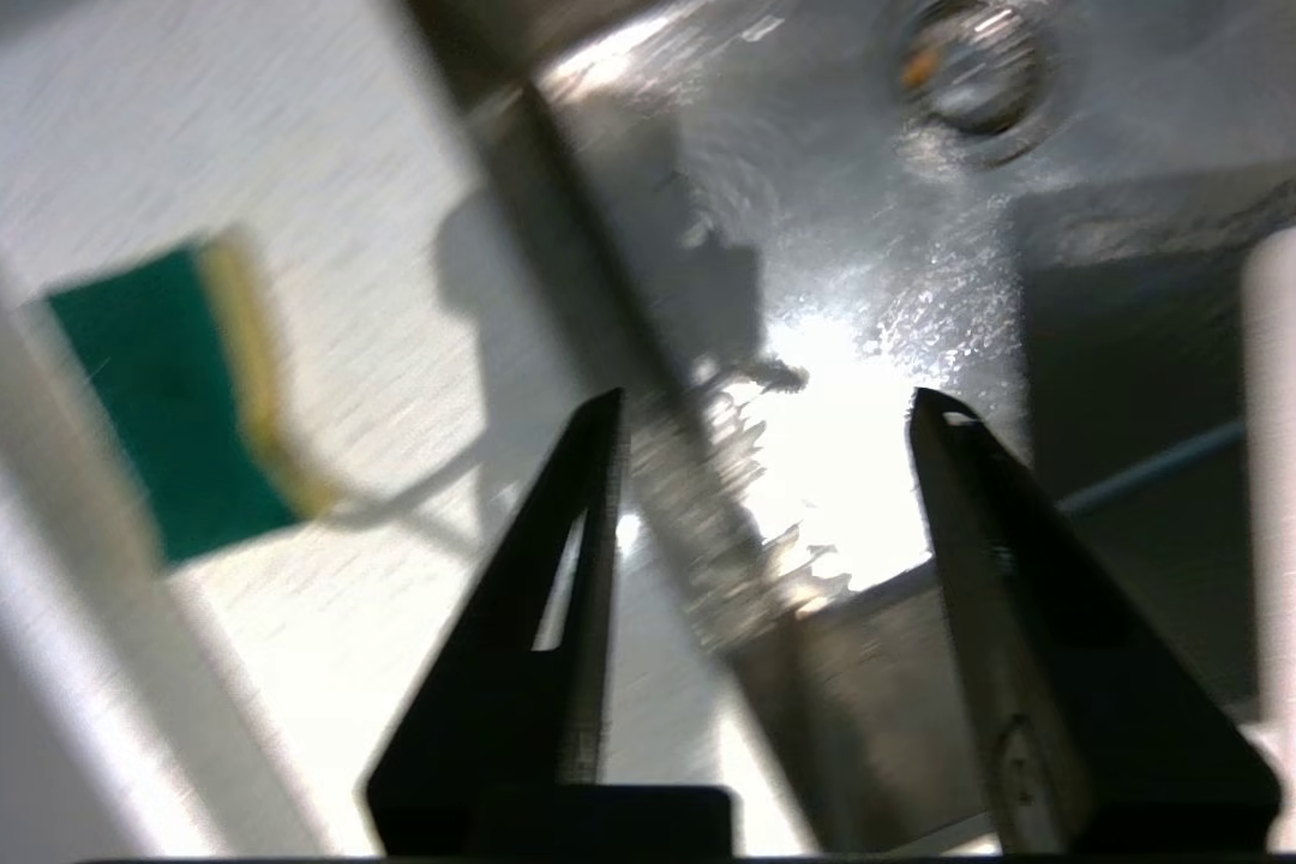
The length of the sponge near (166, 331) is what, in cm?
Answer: It's about 9.3 cm long.
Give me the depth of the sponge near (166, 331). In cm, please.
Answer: The depth is 24.0 cm.
